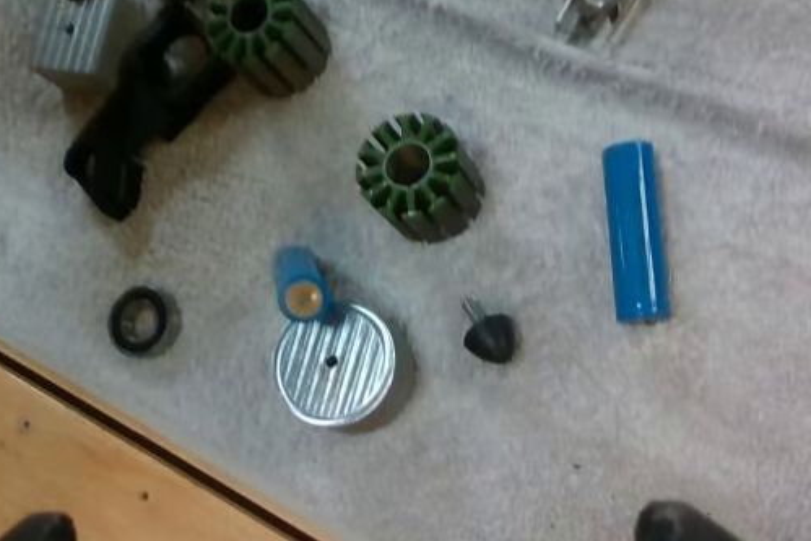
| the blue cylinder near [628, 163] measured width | 0.02 m |
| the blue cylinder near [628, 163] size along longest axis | 0.07 m |
